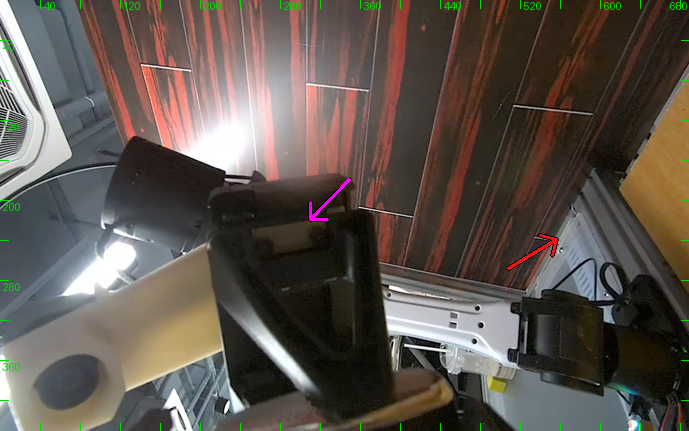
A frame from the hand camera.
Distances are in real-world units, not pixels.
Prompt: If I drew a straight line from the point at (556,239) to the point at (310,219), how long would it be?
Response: 68.3 centimeters

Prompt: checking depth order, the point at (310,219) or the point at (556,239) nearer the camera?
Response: the point at (310,219)

